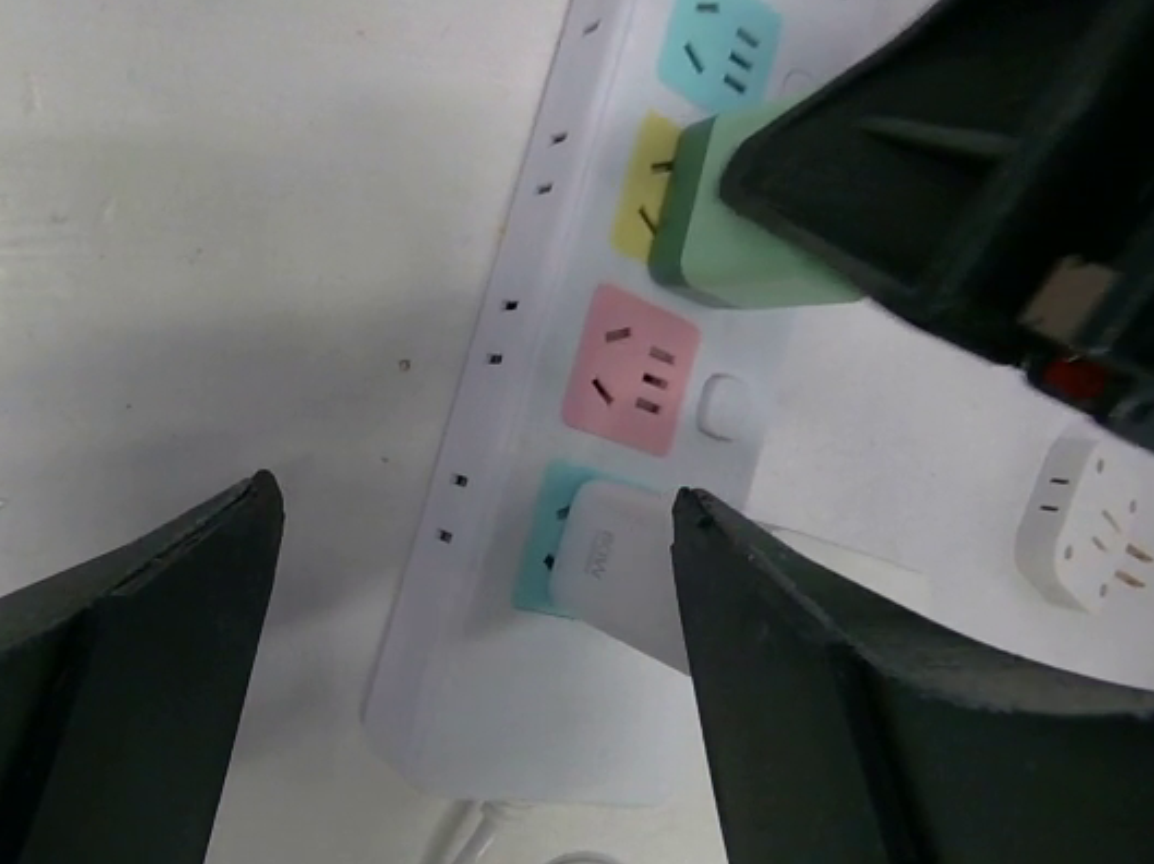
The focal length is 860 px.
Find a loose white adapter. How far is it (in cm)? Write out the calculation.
Location: (1100, 531)
Edges: (1062, 604), (1115, 463)
Size in pixels = √((1115 - 1062)² + (604 - 463)²) = 151 px
Real size ≈ 6.3 cm
Depth = focal length · real size / size in pixels = 860 · 6.3 / 151 = 35.9 cm
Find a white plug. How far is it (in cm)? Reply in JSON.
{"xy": [627, 561], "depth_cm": 17.2}
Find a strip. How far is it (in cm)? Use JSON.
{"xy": [533, 267], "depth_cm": 19.1}
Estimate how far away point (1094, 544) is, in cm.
34.7
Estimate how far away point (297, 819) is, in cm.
19.5
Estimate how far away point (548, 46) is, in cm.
21.8
